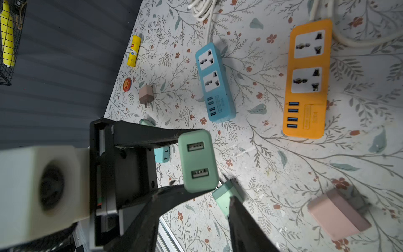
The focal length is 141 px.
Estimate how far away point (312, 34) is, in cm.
20.4
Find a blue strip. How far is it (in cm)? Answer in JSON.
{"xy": [214, 83], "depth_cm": 29.1}
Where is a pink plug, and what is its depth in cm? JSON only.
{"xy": [338, 215], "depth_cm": 17.8}
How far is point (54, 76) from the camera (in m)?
0.486
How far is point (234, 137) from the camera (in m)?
0.290
